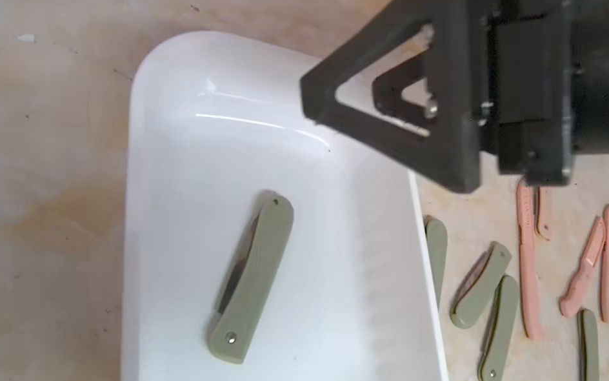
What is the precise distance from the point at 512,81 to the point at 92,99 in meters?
0.239

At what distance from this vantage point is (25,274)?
9.43 inches

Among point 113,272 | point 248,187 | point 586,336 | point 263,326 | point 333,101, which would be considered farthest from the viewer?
point 586,336

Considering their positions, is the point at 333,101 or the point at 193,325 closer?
the point at 333,101

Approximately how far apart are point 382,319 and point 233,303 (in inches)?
3.74

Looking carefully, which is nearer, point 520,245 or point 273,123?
point 273,123

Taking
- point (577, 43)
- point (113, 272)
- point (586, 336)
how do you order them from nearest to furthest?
point (577, 43)
point (113, 272)
point (586, 336)

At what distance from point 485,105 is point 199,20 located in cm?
25.4

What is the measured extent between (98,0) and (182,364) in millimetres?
210

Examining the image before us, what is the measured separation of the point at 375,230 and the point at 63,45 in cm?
21.3

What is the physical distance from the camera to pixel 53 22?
0.936 ft

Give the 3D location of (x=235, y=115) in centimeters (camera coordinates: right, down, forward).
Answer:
(-4.3, -4.8, 31.4)

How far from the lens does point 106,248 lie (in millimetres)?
257

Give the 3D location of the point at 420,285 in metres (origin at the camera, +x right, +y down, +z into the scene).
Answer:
(0.073, 0.056, 0.261)

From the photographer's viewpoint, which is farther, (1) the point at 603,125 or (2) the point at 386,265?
(2) the point at 386,265

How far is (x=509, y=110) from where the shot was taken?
0.122 meters

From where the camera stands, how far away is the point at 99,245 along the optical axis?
0.839ft

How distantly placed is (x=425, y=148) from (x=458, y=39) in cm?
3.4

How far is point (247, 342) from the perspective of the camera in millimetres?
268

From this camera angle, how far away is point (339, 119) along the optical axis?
171 millimetres

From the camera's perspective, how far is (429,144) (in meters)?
0.138

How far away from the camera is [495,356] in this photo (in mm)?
340

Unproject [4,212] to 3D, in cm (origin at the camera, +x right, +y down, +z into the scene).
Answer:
(-13.9, 1.1, 24.5)
